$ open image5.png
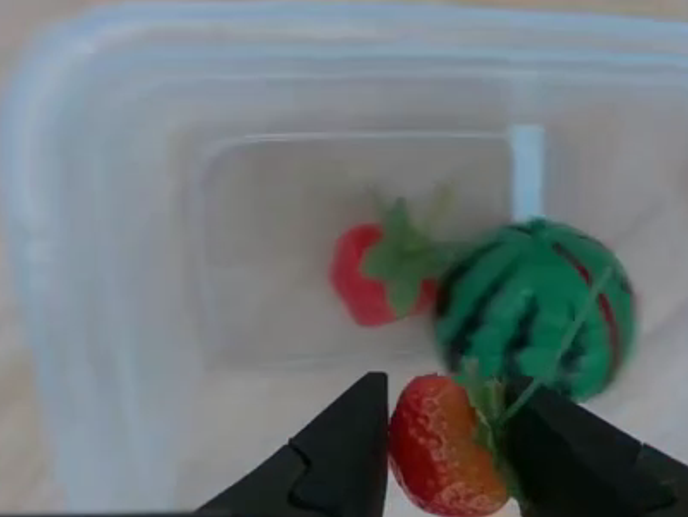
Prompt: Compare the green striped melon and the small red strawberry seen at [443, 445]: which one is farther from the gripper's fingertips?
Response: the green striped melon

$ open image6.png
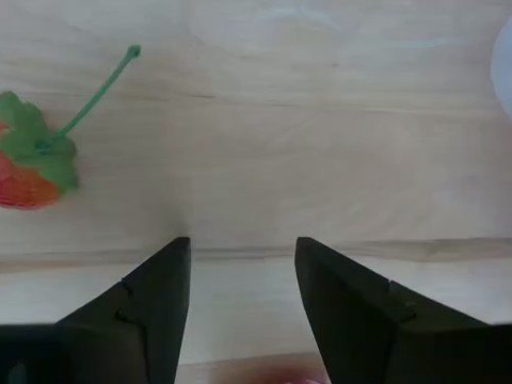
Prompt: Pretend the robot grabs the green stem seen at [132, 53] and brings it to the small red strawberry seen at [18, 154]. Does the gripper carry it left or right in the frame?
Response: left

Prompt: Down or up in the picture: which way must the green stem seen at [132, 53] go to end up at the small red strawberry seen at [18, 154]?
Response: down

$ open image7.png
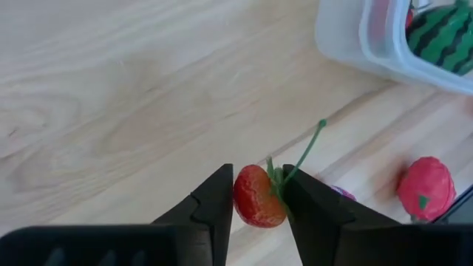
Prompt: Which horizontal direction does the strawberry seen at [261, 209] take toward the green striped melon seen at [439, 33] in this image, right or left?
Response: right

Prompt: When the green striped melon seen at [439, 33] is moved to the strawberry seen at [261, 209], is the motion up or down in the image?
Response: down

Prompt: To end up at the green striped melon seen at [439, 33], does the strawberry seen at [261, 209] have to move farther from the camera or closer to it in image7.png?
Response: farther

